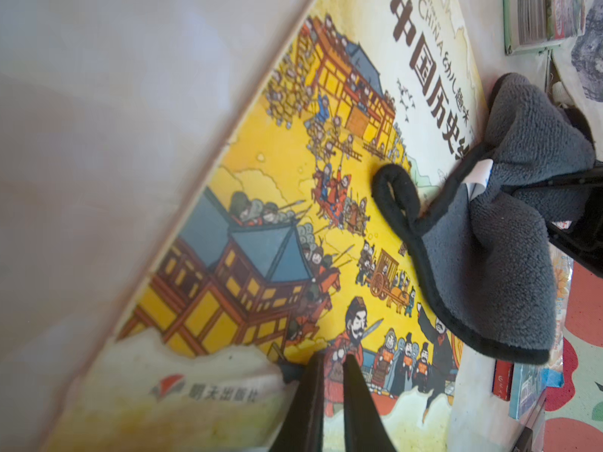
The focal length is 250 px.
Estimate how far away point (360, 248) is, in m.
0.11
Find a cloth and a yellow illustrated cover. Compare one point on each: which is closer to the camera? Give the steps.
Cloth: at (478, 245), depth: about 16.1 cm
Yellow illustrated cover: at (284, 277), depth: about 8.8 cm
Compare the depths: 8.8 < 16.1
Answer: yellow illustrated cover
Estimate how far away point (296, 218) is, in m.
0.09
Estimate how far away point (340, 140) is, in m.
0.10
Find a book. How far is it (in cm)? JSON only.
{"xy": [505, 379], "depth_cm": 26.7}
